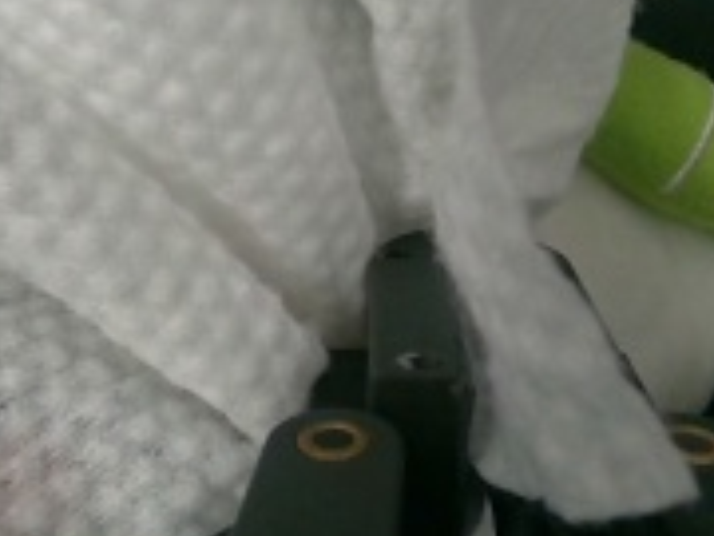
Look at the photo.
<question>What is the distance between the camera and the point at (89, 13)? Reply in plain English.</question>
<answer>The point at (89, 13) has a depth from the camera of 9 centimetres.</answer>
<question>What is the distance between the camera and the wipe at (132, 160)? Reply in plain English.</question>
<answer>The wipe at (132, 160) has a depth from the camera of 10 centimetres.</answer>
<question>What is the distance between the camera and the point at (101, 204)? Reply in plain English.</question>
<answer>The point at (101, 204) has a depth from the camera of 9 centimetres.</answer>
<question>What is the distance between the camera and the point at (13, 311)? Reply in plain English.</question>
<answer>The point at (13, 311) has a depth from the camera of 10 centimetres.</answer>
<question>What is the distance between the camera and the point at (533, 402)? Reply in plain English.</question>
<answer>The point at (533, 402) has a depth from the camera of 7 centimetres.</answer>
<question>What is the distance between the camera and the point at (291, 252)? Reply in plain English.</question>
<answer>The point at (291, 252) has a depth from the camera of 11 centimetres.</answer>
